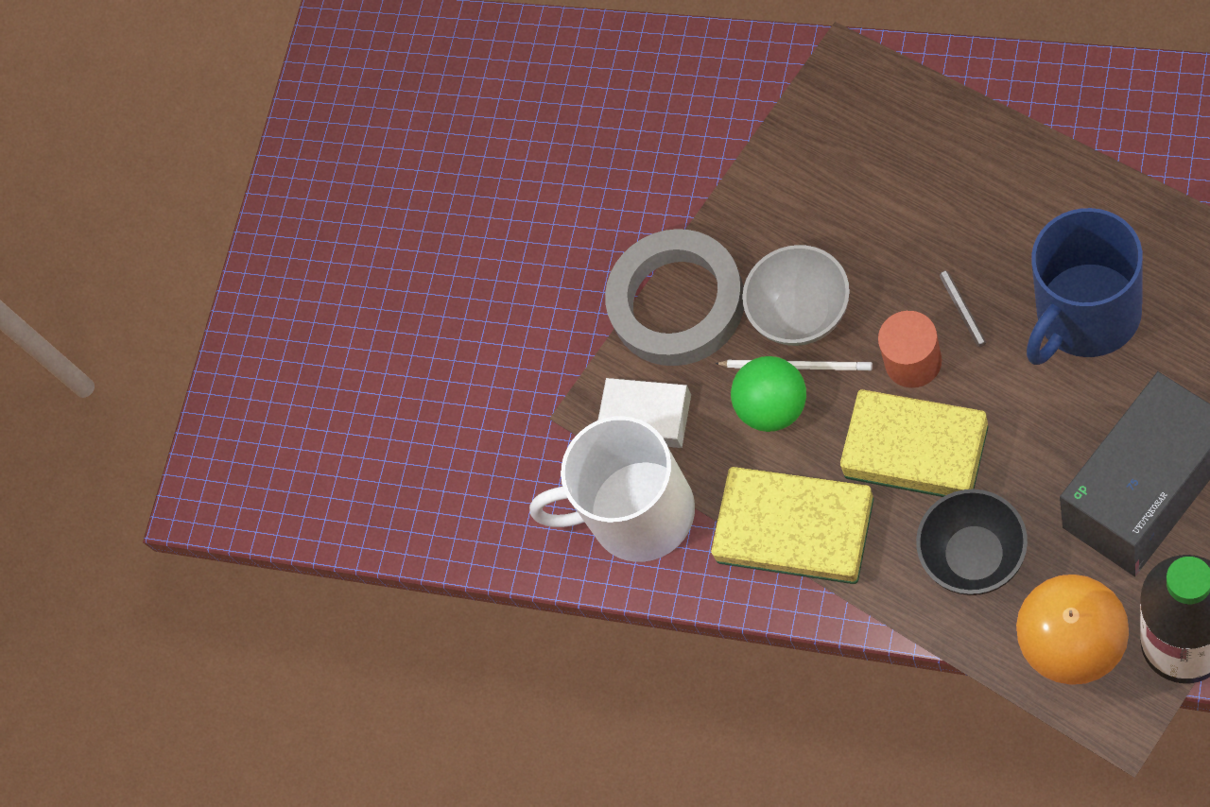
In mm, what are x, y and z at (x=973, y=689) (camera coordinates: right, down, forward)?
(424, 329, 2539)

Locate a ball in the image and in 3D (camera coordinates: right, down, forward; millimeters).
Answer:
(769, 393), at (129, -8, 1729)

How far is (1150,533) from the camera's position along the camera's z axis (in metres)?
1.62

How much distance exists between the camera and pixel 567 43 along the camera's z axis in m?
1.96

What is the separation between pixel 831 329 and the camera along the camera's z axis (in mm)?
1766

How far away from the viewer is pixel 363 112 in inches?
77.95

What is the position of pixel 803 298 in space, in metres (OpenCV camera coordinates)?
(0.163, -0.087, 1.813)

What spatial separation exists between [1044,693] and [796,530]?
0.23 m

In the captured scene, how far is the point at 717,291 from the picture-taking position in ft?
5.94

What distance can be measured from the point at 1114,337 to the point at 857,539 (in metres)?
0.25

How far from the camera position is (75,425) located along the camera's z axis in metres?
2.93

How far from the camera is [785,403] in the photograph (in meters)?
1.73

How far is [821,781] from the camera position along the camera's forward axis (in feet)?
8.33

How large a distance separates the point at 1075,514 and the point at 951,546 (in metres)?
0.11

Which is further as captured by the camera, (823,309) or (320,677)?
(320,677)

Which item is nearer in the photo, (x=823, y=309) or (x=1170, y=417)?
(x=1170, y=417)

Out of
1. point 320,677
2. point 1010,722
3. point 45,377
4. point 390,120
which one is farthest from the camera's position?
point 45,377

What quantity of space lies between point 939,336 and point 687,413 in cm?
21.2
